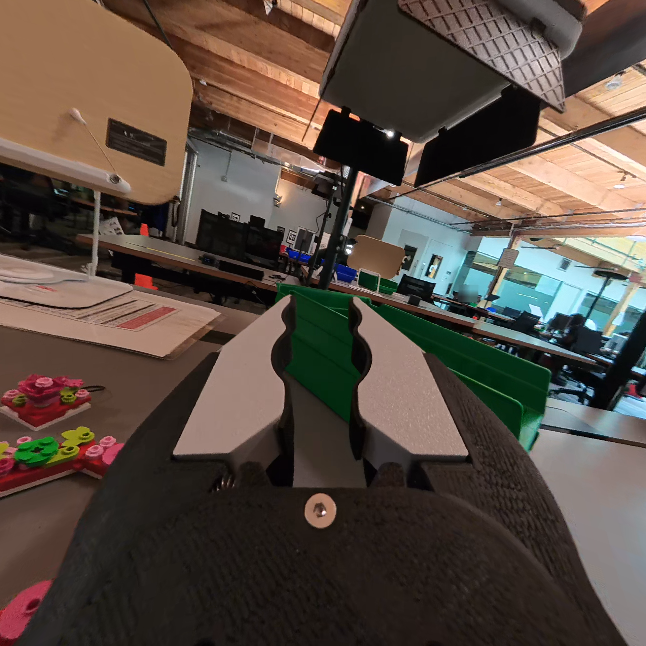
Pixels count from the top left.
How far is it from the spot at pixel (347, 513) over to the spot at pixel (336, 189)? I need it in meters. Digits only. 1.65
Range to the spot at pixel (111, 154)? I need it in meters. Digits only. 0.38
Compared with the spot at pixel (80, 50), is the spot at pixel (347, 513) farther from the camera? No
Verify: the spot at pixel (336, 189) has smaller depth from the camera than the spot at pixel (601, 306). Yes
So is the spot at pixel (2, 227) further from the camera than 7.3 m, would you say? No
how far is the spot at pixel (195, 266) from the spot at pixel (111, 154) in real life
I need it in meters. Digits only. 1.18
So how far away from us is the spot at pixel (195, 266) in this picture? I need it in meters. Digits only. 1.48
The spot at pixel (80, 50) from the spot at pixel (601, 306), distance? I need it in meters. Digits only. 6.99
